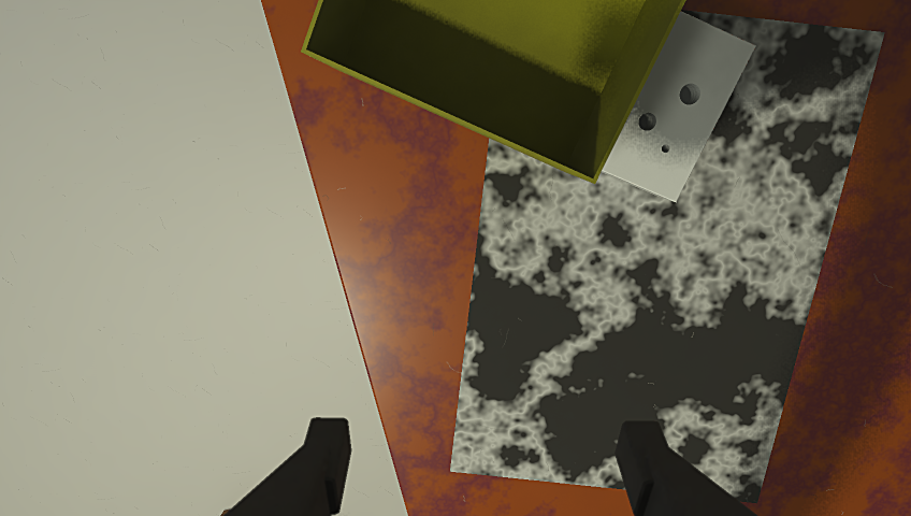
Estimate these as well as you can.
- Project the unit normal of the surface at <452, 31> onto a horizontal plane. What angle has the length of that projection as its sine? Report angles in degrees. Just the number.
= 0
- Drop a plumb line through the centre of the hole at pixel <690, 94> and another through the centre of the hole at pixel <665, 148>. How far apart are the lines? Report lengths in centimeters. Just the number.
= 3.2
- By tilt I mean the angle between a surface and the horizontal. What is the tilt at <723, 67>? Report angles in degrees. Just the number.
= 0
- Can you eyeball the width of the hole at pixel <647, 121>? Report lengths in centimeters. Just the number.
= 1.0
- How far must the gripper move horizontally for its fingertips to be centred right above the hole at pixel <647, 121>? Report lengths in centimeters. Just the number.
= 12.9
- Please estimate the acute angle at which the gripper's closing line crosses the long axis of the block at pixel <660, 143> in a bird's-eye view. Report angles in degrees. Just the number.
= 69
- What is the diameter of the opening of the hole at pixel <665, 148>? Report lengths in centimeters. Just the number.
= 0.5
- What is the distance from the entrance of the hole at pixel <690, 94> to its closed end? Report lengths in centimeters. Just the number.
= 1.3
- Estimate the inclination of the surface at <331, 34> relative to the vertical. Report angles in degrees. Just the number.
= 0
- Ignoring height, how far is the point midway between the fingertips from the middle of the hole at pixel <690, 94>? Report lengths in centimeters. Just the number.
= 15.6
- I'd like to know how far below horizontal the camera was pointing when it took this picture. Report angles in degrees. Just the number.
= 77
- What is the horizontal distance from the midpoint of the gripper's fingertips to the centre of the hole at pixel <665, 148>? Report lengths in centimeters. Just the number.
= 13.0
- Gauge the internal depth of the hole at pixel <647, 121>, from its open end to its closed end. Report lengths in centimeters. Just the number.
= 1.6
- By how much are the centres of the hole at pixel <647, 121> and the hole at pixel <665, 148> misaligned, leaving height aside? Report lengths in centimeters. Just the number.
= 1.9
